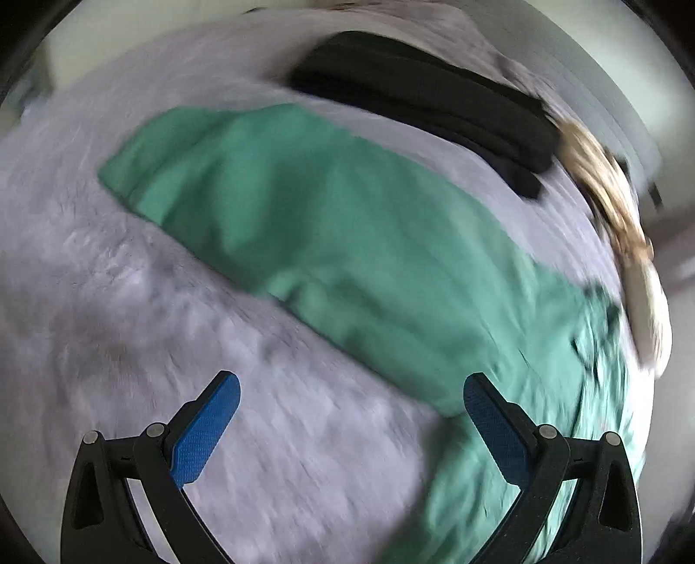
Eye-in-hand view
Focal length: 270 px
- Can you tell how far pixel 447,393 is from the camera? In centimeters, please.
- 20.8 centimeters
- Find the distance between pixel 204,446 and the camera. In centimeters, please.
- 7.5 centimeters
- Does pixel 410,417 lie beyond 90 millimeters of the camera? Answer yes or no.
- yes
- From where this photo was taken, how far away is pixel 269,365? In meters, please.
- 0.180 meters
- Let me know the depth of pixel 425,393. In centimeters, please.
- 20.8 centimeters
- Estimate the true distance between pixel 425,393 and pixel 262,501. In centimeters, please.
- 15.4 centimeters
